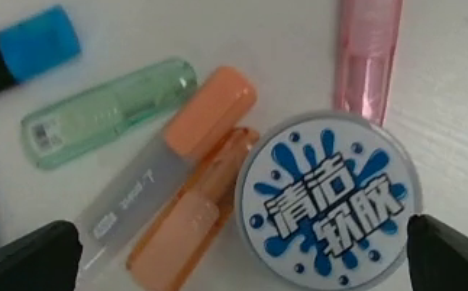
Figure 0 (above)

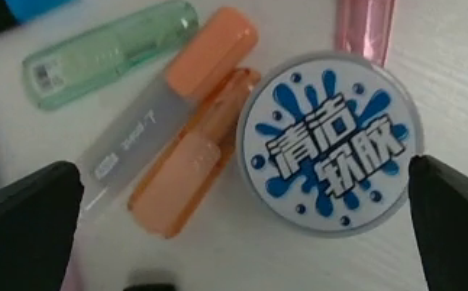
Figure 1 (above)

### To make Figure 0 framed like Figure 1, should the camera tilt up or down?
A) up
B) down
B) down

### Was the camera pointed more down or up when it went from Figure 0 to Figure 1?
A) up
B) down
B) down

